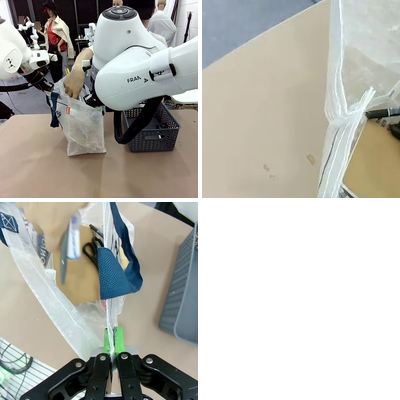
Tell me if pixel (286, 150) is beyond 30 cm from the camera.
yep

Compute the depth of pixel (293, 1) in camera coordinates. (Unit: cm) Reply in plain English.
Along the camera's viewing axis, pixel (293, 1) is 146.1 cm out.

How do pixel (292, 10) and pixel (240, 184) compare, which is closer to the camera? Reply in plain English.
Between pixel (292, 10) and pixel (240, 184), the one that comes first in depth is pixel (240, 184).

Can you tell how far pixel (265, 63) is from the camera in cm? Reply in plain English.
The estimated depth of pixel (265, 63) from the camera is 43.7 cm.

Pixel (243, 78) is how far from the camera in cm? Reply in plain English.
Looking through the camera, pixel (243, 78) is about 43.7 cm away.

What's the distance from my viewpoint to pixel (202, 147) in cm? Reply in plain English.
Along the camera's viewing axis, pixel (202, 147) is 42.2 cm out.

